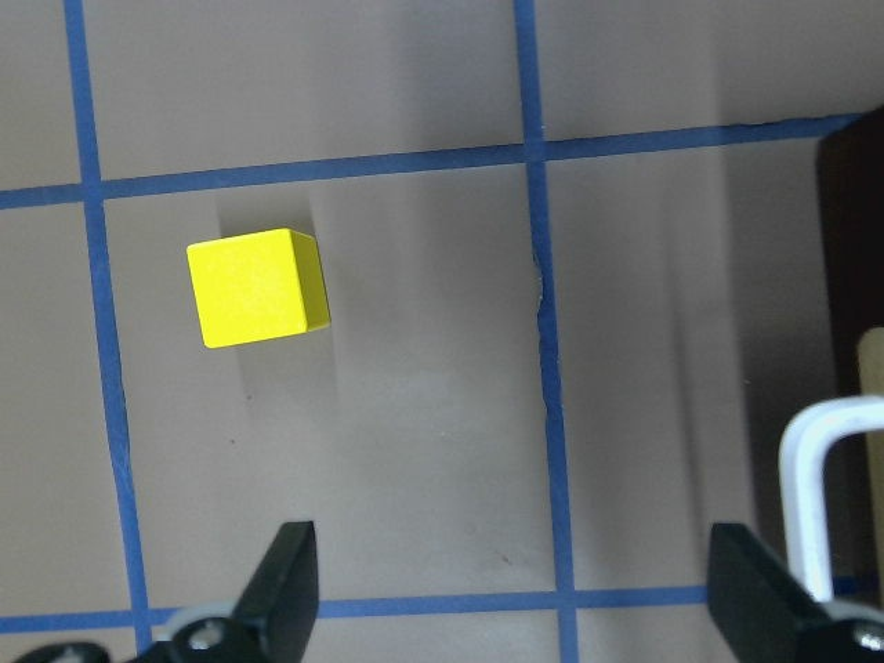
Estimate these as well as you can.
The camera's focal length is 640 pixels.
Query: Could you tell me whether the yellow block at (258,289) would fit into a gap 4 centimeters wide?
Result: No
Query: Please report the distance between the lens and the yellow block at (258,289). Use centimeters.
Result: About 29.5 centimeters
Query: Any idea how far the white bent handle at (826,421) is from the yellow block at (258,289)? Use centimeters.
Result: About 22.9 centimeters
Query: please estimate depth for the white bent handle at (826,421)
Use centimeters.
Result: About 18.7 centimeters
